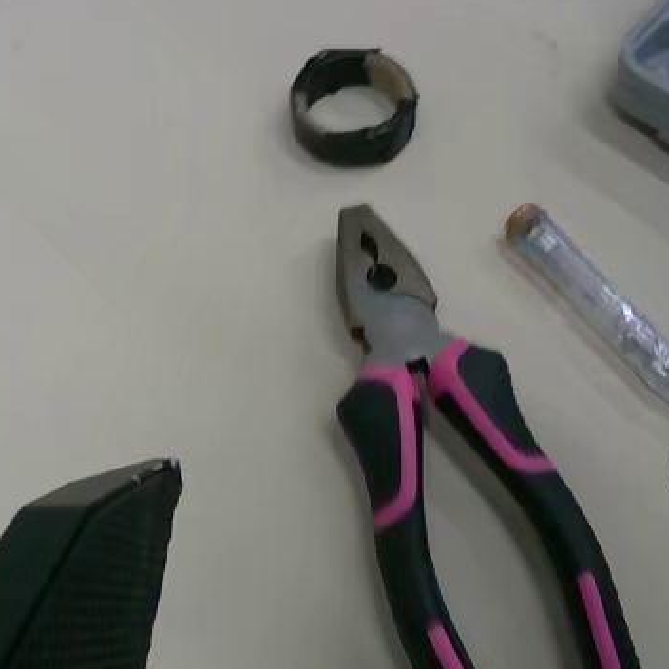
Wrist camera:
What distance is there between the pliers near x=384, y=291 and the black tape roll near x=339, y=69 (millimeters)? Format: JSON
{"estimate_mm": 94}

i need the depth for the pliers
In millimeters, please. Format: JSON
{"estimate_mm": 214}

What's the depth to the black tape roll (millimeters)? Format: JSON
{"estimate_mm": 255}

how wide would u say the black tape roll is
In millimeters, please. Format: JSON
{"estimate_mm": 40}

